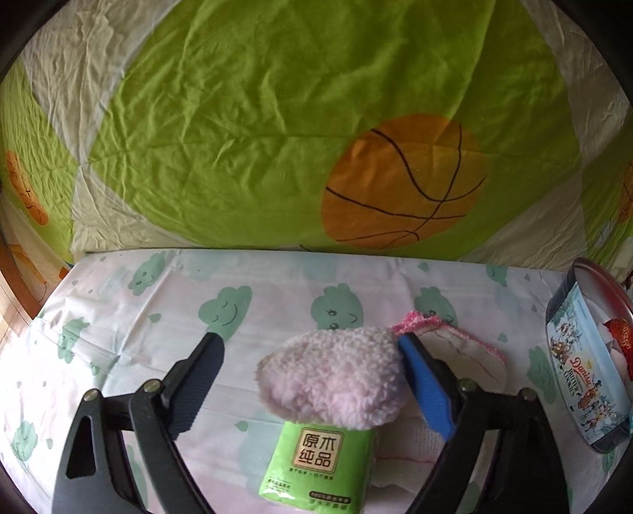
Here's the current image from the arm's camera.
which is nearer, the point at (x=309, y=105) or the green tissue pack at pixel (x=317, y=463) green tissue pack at pixel (x=317, y=463)
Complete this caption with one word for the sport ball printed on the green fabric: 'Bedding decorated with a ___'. Basketball
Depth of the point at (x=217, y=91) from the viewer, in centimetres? 12.3
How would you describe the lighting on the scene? Bright, natural-looking light
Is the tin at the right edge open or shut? Open
